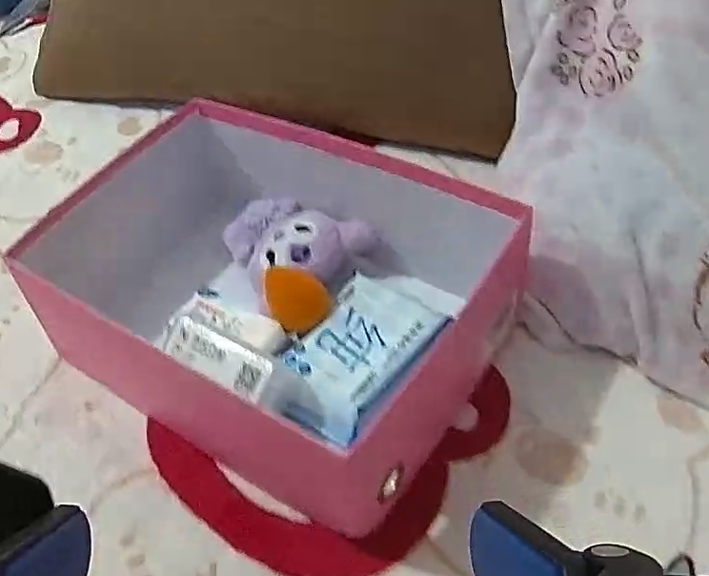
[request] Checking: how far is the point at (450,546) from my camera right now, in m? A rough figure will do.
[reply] 0.39
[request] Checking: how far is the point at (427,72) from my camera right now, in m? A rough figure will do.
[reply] 0.56
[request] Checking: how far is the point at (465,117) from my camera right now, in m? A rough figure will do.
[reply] 0.58
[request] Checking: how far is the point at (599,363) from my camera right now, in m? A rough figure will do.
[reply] 0.47
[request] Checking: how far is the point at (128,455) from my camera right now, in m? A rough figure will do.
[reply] 0.44
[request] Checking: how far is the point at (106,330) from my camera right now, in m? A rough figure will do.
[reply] 0.40
